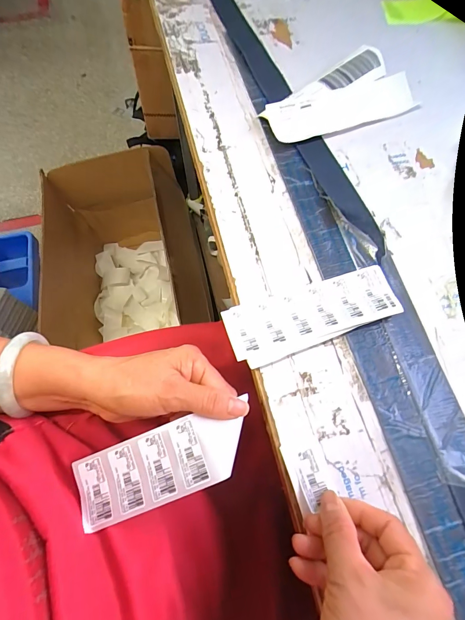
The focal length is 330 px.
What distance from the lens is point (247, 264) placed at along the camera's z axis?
1.142 ft

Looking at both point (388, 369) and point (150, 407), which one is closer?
point (150, 407)

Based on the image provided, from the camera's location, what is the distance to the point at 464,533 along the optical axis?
0.257 metres

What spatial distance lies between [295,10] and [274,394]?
2.089ft

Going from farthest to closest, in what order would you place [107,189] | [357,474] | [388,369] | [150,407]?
1. [107,189]
2. [388,369]
3. [357,474]
4. [150,407]

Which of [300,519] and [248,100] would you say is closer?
[300,519]

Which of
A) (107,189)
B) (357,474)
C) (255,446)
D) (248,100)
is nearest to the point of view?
(357,474)

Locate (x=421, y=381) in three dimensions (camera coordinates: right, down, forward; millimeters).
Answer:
(171, 65, 301)

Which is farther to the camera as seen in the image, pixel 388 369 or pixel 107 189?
pixel 107 189

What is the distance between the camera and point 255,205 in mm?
378

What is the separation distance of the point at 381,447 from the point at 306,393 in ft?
0.245

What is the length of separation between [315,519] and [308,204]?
12.08 inches

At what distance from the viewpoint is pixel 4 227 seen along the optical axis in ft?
4.069

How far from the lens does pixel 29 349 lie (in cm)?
26.7

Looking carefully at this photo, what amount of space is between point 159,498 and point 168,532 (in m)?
0.056

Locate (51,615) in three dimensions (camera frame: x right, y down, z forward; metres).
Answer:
(-0.099, 0.167, 0.182)

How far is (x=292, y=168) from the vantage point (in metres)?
0.398

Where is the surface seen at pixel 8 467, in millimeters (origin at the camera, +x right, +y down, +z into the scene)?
(-158, 111, 235)

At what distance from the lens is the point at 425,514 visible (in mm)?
263

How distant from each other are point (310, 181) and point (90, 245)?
893mm

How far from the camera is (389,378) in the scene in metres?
0.302

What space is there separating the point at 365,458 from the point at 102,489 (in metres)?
0.211

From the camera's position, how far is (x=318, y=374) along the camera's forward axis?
0.305 m
